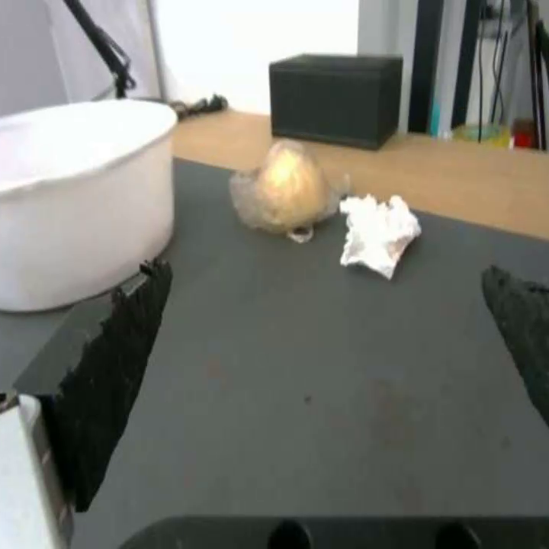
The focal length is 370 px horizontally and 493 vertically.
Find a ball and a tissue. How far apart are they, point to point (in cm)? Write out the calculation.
Ball: at (284, 187), depth ≈ 37.7 cm
Tissue: at (380, 234), depth ≈ 35.3 cm
Gap in the image plane ≈ 9.8 cm
Depth gap = 37.7 − 35.3 = 2.4 cm
Straight-line distance = √(gap in the image plane² + depth gap²) = √(9.8² + 2.4²) = 10.1 cm
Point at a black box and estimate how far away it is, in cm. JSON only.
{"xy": [336, 100], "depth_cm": 58.4}
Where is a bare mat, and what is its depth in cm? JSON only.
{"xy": [309, 397], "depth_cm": 25.4}
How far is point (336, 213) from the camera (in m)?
0.42
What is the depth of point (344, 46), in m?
0.67
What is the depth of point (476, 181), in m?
0.50
